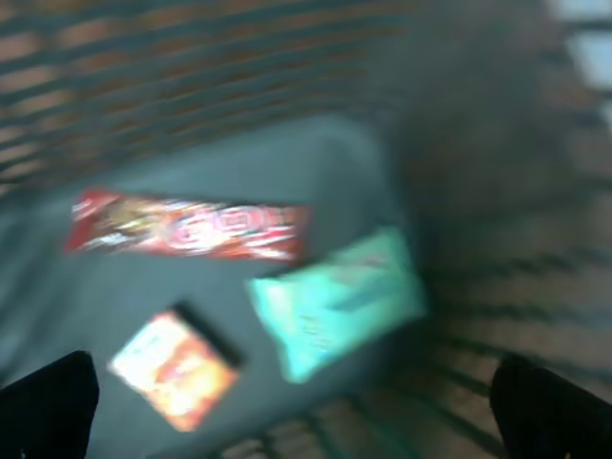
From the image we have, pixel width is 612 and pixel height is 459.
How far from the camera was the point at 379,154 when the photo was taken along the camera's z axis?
0.365 meters

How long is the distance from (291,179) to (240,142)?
56 mm

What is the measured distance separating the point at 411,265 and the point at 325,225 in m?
0.085

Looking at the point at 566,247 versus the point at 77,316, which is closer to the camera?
the point at 566,247

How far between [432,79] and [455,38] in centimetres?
3.3

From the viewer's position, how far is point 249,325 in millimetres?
344

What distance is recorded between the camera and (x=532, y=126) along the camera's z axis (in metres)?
0.228

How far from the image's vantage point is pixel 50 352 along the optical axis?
0.305 m

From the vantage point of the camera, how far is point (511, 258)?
0.894 ft

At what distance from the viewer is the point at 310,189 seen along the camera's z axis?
37.9 centimetres

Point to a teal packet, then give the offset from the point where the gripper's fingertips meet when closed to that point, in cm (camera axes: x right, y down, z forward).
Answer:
(341, 300), offset (3.4, 2.7, 26.2)

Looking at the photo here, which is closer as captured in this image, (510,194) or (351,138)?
(510,194)

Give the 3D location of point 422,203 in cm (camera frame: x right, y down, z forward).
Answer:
(9.3, -2.1, 33.5)

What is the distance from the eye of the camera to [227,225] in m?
0.353

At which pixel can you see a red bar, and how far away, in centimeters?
(186, 228), 34.3 centimeters

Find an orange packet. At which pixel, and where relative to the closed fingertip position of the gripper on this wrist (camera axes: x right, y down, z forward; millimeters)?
(176, 370), offset (-97, 76, 225)

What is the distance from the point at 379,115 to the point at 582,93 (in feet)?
0.521

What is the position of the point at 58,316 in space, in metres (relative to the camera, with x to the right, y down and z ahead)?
(-0.191, 0.067, 0.310)

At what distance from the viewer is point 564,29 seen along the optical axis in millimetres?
196

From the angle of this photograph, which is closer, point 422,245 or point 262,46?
point 262,46
